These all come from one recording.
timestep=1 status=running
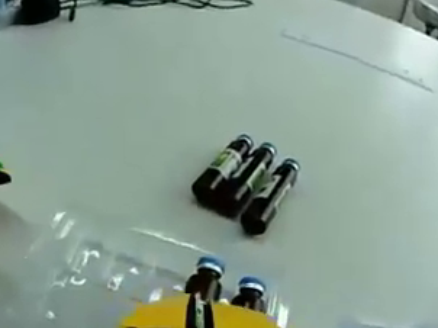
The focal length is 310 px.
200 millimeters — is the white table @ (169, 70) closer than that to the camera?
No.
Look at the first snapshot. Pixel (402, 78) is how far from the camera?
About 445 millimeters.
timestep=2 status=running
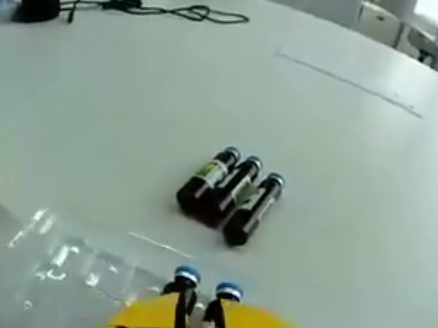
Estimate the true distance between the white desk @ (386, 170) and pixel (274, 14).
About 649 millimeters.
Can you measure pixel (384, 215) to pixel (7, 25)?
About 644 millimeters.
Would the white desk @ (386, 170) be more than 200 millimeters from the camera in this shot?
Yes.
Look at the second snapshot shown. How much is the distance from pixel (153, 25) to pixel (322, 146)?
About 385 millimeters.
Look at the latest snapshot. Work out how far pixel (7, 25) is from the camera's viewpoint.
About 424 millimeters.
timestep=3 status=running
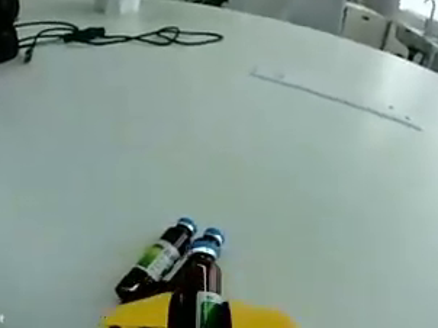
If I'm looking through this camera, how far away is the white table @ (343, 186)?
About 276 millimeters.
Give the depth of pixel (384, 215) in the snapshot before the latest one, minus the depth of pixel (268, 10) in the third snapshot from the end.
-370 millimeters.
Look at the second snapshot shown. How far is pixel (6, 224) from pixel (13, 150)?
About 78 millimeters.
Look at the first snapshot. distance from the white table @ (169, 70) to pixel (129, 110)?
About 94 millimeters.
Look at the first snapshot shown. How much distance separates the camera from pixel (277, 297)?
About 166 millimeters.
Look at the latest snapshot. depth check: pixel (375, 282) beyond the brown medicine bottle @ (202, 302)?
Yes.
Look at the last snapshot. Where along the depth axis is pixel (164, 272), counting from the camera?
About 167 millimeters.
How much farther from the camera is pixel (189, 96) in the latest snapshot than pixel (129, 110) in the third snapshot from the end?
99 millimeters.
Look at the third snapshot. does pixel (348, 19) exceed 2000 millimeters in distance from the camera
Yes.
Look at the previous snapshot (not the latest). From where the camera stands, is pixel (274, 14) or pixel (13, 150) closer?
Pixel (13, 150).
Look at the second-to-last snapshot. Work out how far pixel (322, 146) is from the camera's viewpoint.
About 309 millimeters.
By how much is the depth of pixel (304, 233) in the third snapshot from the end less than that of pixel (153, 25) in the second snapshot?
308 millimeters.
